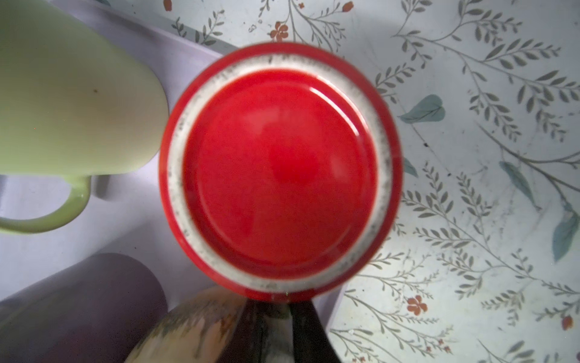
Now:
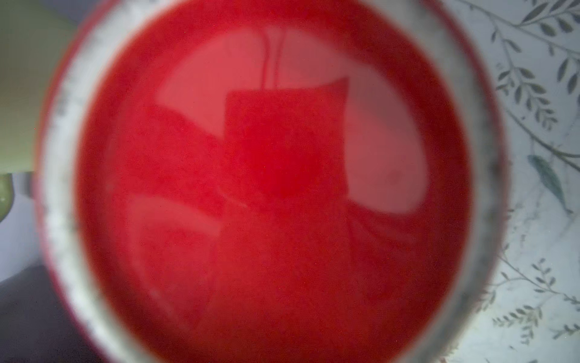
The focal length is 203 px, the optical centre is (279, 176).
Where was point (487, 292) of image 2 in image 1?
[474, 278]
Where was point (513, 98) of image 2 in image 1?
[483, 116]
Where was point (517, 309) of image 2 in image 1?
[501, 293]
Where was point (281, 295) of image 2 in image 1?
on the gripper
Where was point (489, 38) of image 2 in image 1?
[460, 71]
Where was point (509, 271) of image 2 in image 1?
[491, 259]
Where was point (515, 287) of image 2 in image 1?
[498, 273]
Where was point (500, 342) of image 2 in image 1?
[489, 323]
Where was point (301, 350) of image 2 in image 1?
on the gripper
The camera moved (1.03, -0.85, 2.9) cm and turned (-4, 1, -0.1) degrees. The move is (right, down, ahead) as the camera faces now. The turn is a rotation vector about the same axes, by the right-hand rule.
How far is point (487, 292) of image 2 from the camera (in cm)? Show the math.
In image 1: (474, 278)
Lens distortion: small, but non-square pixels can throw off triangulation
Estimated depth: about 12.7 cm
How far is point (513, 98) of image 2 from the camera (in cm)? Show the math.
In image 1: (483, 116)
Lens distortion: small
Without the rotation = (483, 116) rotated by (4, -1, 0.1) degrees = (481, 102)
Parallax in x = 481 - 513 = -32 px
Pixels from centre = 481 - 279 = 202 px
Depth = (focal length * move right - pixels from centre * move ahead) / parallax = (203 * 1.03 - 202 * 2.9) / (-32) = (209.09 - 585.8) / (-32) = -376.71 / (-32) = 11.8 cm
